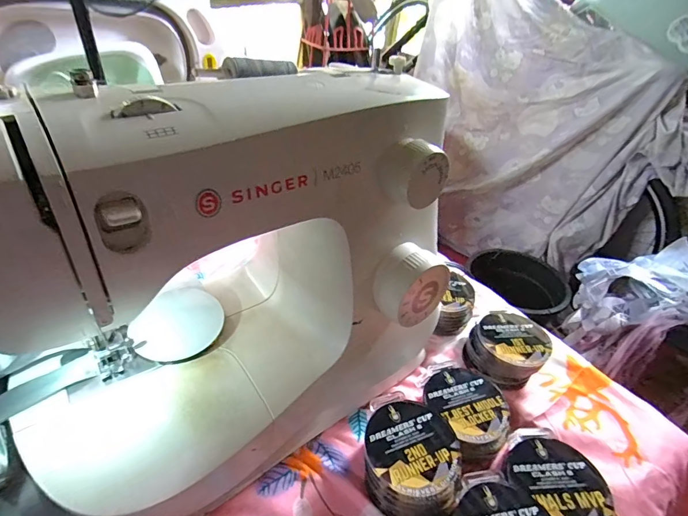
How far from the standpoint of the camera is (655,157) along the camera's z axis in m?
1.19

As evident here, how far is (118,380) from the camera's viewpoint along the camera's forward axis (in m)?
0.29

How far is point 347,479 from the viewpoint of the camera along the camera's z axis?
0.32 metres

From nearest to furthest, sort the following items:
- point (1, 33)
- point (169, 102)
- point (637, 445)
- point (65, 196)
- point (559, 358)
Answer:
point (65, 196) < point (169, 102) < point (637, 445) < point (559, 358) < point (1, 33)

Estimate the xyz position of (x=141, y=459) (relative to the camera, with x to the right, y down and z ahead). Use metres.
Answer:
(-0.130, 0.130, 0.254)

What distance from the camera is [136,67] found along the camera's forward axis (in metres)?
1.41

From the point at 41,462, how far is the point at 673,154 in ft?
5.11

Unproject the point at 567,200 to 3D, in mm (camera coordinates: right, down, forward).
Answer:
(764, -196, 1348)

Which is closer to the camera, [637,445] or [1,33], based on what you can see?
[637,445]

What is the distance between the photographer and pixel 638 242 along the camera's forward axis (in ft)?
4.27

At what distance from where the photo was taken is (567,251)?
1.34m

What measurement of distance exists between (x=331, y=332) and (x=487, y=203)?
1.34 m

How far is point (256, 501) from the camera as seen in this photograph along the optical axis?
305 millimetres

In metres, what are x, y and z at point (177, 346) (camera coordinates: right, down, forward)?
(-0.133, 0.071, 0.316)

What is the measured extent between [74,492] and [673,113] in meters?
1.58

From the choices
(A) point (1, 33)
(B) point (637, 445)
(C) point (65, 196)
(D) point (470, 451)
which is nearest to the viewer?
(C) point (65, 196)

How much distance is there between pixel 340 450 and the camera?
346 mm

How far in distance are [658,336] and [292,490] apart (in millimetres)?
859

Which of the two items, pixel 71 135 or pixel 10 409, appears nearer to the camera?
pixel 71 135

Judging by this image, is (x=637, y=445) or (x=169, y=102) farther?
(x=637, y=445)

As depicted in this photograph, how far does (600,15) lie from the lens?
126.1 cm

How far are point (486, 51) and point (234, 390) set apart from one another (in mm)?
1428

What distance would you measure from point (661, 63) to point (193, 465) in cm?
155.3
